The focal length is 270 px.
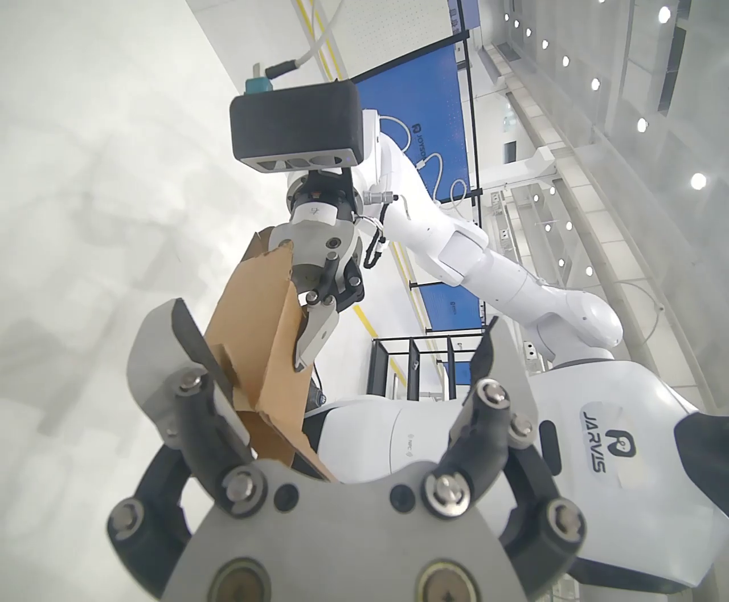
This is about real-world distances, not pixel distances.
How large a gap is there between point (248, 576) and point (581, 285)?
5840 millimetres

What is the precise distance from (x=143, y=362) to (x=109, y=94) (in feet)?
1.305

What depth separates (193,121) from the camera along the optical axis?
398mm

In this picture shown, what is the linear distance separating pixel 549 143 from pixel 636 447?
6402 mm

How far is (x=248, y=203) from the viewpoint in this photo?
1.638 feet

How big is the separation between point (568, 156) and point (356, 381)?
5528 millimetres

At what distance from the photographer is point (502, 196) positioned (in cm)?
544.5

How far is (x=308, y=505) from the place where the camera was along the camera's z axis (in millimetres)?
59

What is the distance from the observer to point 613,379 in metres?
0.359

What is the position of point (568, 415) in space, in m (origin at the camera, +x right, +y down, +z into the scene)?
(0.295, 0.147, 0.350)

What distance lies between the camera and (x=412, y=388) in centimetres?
250.4

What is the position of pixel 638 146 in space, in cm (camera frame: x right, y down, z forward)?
(399.5, -219.7, 337.5)

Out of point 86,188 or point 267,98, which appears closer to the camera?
point 267,98

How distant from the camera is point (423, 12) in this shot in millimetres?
1969

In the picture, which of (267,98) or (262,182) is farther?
(262,182)

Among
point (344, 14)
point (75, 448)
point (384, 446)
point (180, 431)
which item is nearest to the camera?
point (180, 431)

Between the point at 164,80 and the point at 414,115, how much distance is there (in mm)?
2853

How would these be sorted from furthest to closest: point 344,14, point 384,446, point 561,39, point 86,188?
point 561,39 > point 344,14 > point 384,446 > point 86,188

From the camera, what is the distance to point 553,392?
1.267ft

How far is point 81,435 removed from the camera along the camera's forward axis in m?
0.245

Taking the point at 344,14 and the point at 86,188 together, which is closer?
the point at 86,188

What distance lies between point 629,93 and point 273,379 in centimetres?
578.3

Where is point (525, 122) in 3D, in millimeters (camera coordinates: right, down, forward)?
(3478, -3590, 5104)
